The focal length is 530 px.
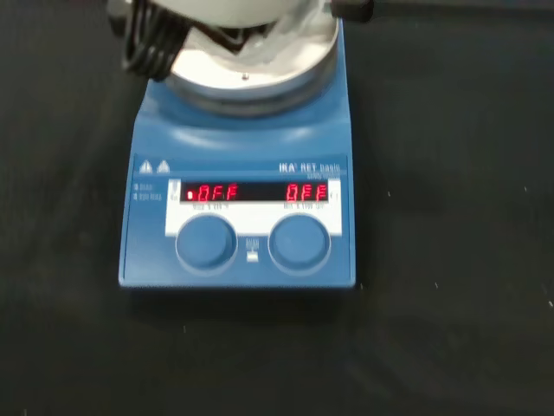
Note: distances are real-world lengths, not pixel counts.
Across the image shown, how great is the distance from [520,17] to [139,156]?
1.353ft

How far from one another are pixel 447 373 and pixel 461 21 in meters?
0.37

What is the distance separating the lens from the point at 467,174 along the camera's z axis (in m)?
0.43

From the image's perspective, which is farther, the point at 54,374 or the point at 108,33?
the point at 108,33

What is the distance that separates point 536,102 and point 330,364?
0.30 m

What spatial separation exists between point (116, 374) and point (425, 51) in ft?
1.31

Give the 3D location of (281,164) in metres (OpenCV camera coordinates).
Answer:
(0.002, -0.032, 0.377)

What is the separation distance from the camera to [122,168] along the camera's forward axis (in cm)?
43.9

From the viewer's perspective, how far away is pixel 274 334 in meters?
0.35

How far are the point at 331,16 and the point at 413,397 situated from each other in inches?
11.02

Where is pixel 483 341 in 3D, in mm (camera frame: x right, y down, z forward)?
(134, 87, 349)

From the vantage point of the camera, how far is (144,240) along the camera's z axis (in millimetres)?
356

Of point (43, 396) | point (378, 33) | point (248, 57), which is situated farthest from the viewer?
point (378, 33)

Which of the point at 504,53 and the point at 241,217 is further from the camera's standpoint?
the point at 504,53

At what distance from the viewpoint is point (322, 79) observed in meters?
0.40

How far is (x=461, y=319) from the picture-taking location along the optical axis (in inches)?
14.11

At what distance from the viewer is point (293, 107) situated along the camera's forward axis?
0.40 m

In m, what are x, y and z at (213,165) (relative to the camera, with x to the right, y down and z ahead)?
(-0.047, -0.031, 0.378)

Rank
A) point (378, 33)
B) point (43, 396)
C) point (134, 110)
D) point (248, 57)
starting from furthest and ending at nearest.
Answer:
point (378, 33) > point (134, 110) > point (248, 57) > point (43, 396)

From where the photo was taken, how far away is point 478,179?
424 millimetres

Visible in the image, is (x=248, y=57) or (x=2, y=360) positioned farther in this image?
(x=248, y=57)

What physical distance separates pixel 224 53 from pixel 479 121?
22.8cm

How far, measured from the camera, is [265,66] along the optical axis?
389 millimetres
